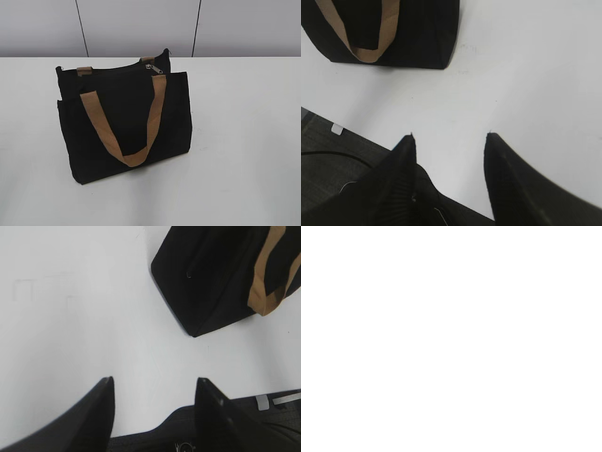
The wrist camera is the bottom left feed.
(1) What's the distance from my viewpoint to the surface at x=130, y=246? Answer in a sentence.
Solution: Along the camera's viewing axis, the surface at x=130, y=246 is 44.2cm out.
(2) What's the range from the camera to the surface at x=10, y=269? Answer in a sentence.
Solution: Seen from the camera, the surface at x=10, y=269 lies at a depth of 37.4cm.
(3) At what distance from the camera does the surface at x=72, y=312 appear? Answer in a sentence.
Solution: The surface at x=72, y=312 is at a depth of 36.0cm.
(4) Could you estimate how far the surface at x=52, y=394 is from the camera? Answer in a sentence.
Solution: The camera is separated from the surface at x=52, y=394 by 31.0cm.
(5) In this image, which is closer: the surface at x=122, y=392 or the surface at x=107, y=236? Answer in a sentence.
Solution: In this photo, of the surface at x=122, y=392 and the surface at x=107, y=236, the one closer to the camera is the surface at x=122, y=392.
